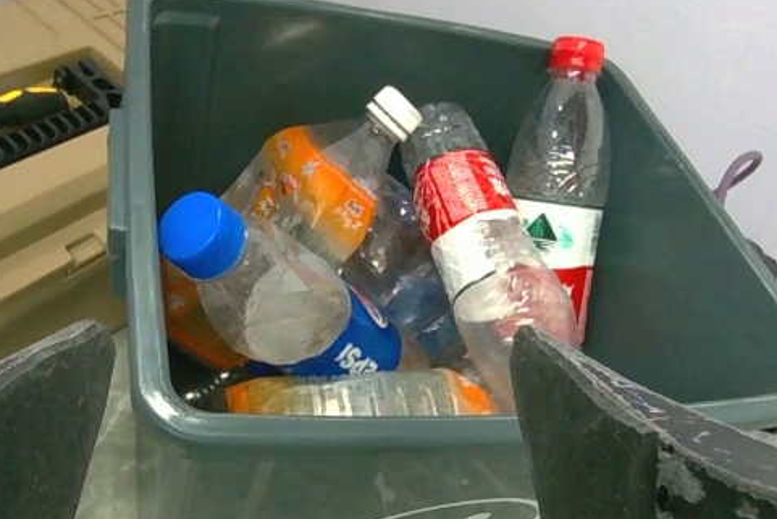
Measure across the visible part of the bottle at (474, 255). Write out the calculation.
True size ~ 5.3 cm
Endpoints: (442, 273), (524, 228)
Size in pixels = sqrt((524 - 442)**2 + (273 - 228)**2) = 94 px
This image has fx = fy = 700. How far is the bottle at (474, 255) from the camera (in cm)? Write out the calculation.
Distance from the camera = focal length * true size / size in pixels = 700 * 5.3 / 94 = 39.5 cm
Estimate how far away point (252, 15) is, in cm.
38.8
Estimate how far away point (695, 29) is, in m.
0.733
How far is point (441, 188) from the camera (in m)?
0.403
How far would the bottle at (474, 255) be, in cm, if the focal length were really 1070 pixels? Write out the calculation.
Distance from the camera = focal length * true size / size in pixels = 1070 * 5.3 / 94 = 60.3 cm
